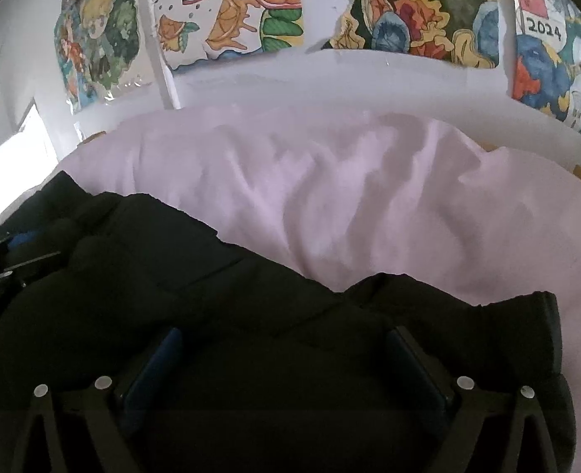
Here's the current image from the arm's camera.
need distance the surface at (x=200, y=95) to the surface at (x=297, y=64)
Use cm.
19.1
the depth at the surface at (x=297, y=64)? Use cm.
30.4
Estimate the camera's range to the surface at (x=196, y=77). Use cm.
36.4
